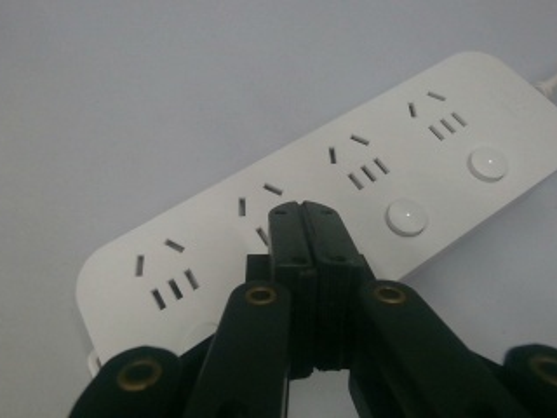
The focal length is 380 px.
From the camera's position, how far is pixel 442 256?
0.171 m

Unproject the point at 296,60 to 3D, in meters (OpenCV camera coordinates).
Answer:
(0.010, -0.085, 0.217)

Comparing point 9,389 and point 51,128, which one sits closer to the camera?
point 9,389

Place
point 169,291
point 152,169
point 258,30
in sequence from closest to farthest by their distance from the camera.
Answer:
point 169,291 < point 152,169 < point 258,30

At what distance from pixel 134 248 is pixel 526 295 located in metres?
0.162

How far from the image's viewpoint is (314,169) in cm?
14.9

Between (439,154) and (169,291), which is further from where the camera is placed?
(439,154)

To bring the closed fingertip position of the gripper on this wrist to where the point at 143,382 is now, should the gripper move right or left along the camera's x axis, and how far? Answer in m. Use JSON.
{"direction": "left", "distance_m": 0.023}

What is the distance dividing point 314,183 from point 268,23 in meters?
0.133

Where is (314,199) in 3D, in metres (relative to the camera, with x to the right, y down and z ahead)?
(0.013, -0.004, 0.143)

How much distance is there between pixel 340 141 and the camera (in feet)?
0.507

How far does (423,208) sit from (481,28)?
153 millimetres

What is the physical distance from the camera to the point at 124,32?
0.223 metres

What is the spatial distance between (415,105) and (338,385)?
0.118m

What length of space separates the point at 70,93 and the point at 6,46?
59 mm

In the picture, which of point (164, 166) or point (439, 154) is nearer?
point (439, 154)

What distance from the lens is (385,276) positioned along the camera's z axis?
0.133 metres

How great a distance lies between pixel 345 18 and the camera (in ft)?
0.760

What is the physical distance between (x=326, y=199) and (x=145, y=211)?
0.086m

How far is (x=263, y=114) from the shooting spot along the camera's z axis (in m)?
0.200

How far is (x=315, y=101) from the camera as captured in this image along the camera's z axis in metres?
0.204

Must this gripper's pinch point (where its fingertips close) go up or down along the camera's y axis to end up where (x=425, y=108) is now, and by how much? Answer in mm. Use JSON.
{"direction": "up", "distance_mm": 49}

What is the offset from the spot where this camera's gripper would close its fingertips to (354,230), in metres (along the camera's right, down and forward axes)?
(0.024, 0.001, 0.026)

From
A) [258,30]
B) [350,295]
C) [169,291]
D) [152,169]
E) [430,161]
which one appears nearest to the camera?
[350,295]

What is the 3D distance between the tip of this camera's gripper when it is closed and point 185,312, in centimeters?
4.6

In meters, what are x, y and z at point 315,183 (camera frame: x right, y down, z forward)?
(0.014, -0.010, 0.146)

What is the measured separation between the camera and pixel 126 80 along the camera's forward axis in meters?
0.207
